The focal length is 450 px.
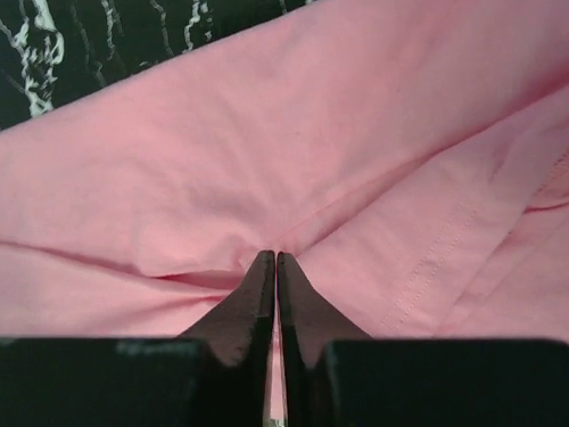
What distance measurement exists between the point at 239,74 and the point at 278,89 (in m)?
0.024

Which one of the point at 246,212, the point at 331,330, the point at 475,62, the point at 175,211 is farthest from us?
the point at 175,211

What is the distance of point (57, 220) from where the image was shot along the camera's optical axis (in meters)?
0.347

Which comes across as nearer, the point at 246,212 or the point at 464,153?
the point at 464,153

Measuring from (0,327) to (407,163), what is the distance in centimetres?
44.8

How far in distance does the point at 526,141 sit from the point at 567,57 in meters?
0.032

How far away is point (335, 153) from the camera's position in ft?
0.708

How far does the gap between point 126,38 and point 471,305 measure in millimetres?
241

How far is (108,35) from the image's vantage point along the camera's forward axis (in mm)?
271

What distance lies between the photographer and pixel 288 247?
0.242 m

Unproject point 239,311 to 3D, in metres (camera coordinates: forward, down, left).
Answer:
(0.093, 0.020, 0.009)

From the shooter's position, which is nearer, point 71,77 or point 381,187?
point 381,187

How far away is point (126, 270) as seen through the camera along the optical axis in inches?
12.69

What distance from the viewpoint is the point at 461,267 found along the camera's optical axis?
0.200 m

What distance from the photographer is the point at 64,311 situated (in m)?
0.380

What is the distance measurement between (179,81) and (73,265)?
18.5cm

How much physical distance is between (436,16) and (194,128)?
0.140 metres

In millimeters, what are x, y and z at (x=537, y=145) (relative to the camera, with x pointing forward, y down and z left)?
(170, -26, -97)

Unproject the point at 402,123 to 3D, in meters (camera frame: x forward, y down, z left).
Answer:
(0.195, -0.040, -0.052)

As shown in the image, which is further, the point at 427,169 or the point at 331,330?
the point at 427,169

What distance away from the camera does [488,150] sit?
179 mm

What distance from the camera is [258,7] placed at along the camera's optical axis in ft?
0.712

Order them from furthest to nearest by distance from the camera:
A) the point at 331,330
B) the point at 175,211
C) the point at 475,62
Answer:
1. the point at 175,211
2. the point at 475,62
3. the point at 331,330
